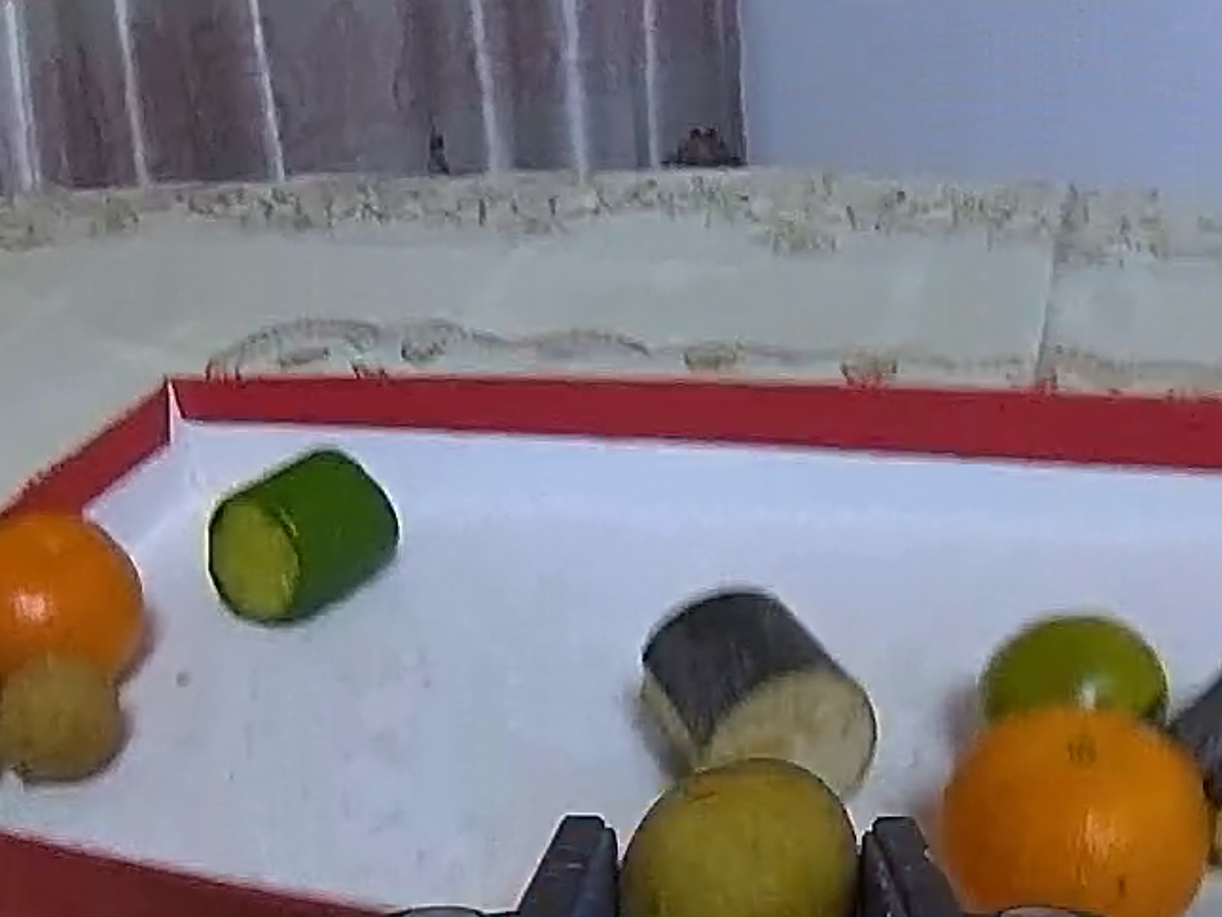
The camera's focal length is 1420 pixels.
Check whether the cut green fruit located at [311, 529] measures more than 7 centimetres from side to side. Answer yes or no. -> no
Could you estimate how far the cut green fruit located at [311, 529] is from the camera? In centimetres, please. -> Its depth is about 30.7 centimetres.
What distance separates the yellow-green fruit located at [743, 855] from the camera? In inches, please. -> It's 4.8 inches away.
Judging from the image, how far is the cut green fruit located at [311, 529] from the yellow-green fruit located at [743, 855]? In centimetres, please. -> Around 21.1 centimetres.
